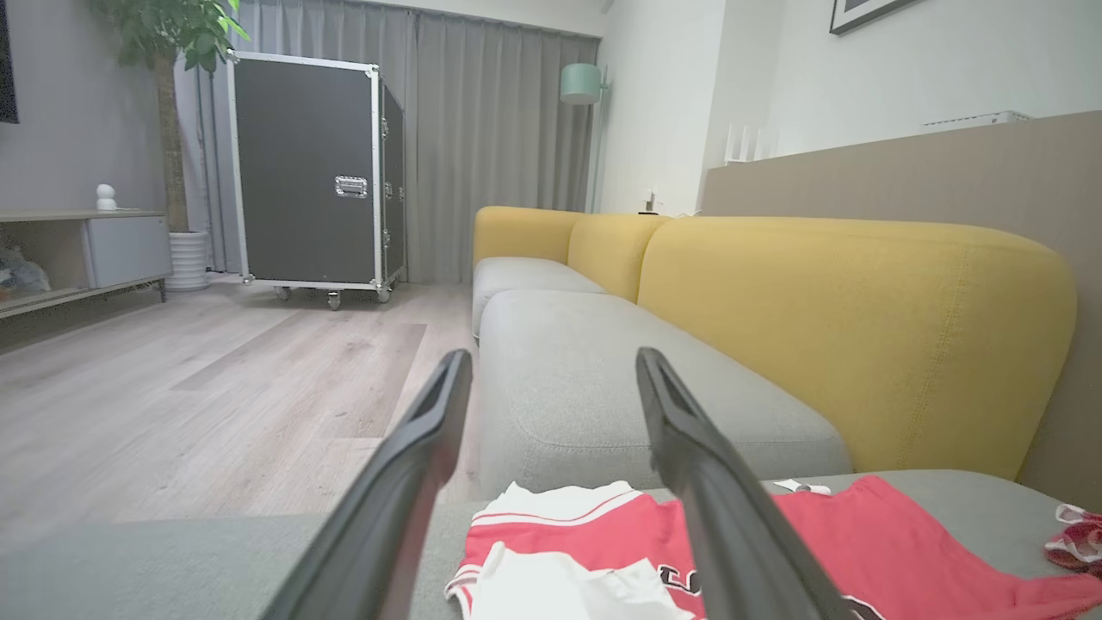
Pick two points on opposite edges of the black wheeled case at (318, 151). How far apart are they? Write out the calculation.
Actual size ~ 117.4 cm
Opposite edges: (305, 288), (327, 59)
Size in the image = sqrt((327 - 305)**2 + (288 - 59)**2) = 230 px
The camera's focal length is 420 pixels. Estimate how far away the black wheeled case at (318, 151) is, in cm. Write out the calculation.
Depth = focal length * actual size / size in the image = 420 * 117.4 / 230 = 214.4 cm
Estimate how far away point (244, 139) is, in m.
2.065
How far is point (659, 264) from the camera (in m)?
1.491
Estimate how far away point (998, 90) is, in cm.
95.2
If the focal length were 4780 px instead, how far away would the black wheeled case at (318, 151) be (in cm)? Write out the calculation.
Depth = focal length * actual size / size in the image = 4780 * 117.4 / 230 = 2439.9 cm
